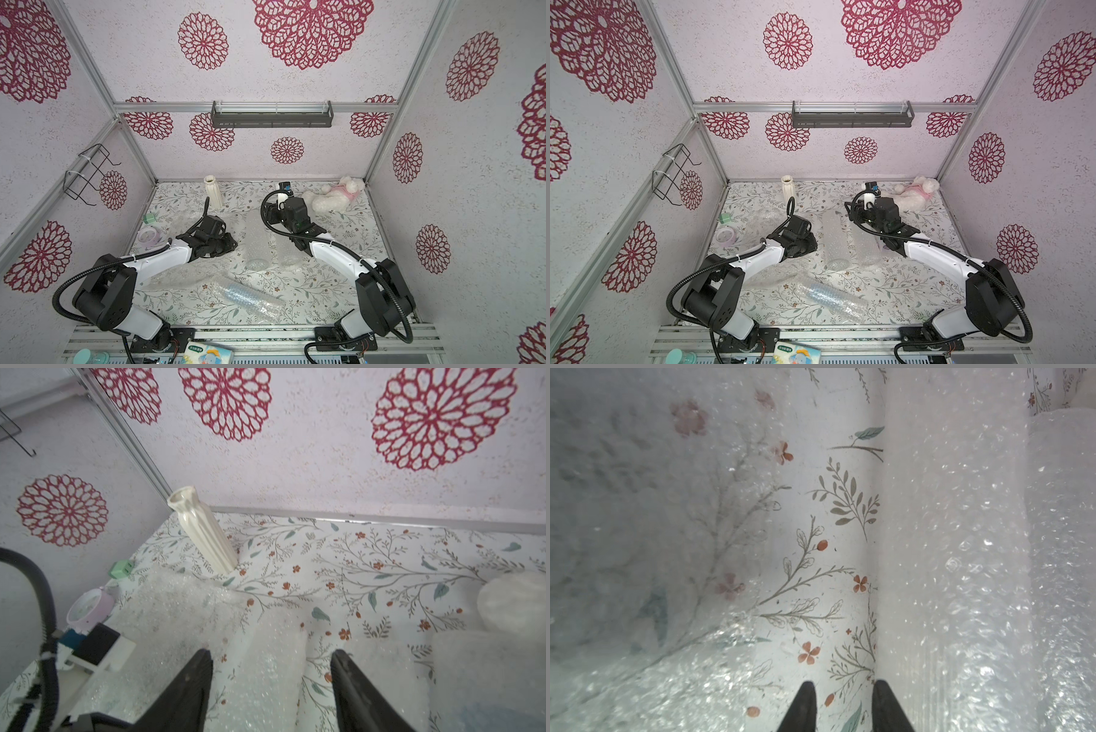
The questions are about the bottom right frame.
**Question:** Is the bubble wrap located at (954, 566) less than 3.1 centimeters from where the fingers end?
A: Yes B: No
**Answer:** B: No

